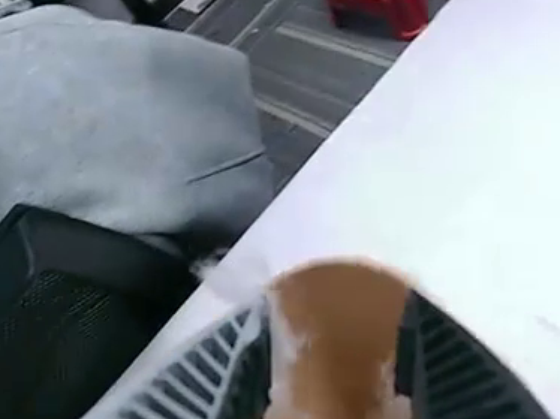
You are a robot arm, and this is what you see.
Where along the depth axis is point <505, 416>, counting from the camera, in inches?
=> Roughly 3.8 inches.
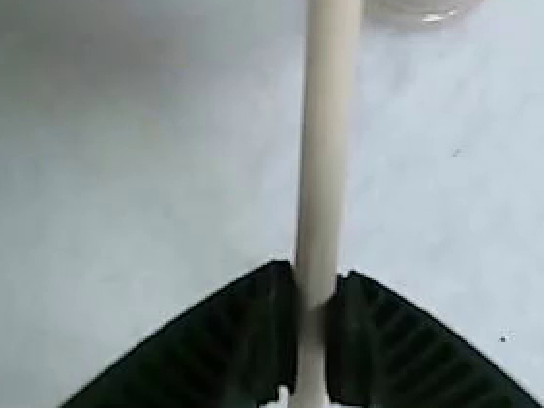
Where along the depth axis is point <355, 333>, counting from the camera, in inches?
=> Roughly 4.8 inches.
